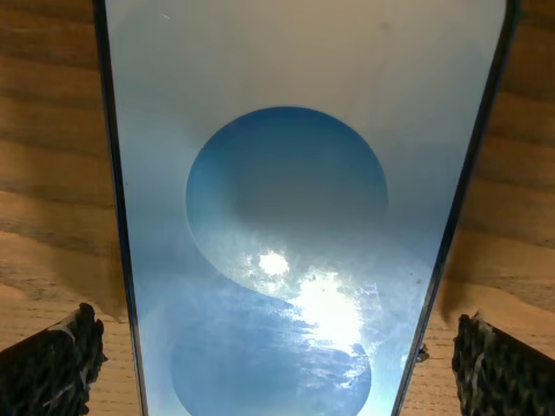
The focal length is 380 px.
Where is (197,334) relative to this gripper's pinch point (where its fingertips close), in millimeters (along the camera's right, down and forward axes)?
(-21, 0, 4)

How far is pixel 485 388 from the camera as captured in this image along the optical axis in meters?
0.064

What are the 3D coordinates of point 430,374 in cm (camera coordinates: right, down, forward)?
(3.5, 3.8, 8.5)

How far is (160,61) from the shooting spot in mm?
74

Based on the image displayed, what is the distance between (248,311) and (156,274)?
24 mm

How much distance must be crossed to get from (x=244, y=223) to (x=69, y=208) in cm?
4.4

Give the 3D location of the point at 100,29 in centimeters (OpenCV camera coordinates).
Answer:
(-3.6, -3.6, 7.5)

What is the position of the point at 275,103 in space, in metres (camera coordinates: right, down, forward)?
(0.000, -0.021, 0.076)

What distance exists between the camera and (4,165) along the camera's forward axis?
0.288ft

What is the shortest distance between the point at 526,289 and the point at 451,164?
0.046 meters

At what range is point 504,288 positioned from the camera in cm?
10.0

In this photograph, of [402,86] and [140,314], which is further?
[140,314]

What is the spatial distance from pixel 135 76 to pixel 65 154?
0.027 m

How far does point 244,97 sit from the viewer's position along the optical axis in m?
0.075

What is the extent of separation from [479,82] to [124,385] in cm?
10.1

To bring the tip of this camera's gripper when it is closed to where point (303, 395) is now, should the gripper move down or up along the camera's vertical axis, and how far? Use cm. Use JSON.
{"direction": "down", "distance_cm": 2.1}

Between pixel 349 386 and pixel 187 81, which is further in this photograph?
pixel 349 386

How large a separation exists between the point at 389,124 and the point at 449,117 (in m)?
0.013

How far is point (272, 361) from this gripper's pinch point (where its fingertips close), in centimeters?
1.0

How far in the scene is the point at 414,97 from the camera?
0.250ft

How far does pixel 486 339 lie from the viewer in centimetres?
8.4

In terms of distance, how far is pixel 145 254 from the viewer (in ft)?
0.298

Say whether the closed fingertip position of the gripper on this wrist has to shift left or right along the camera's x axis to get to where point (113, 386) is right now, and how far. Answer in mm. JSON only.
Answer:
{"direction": "left", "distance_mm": 35}

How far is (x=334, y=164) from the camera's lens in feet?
0.264
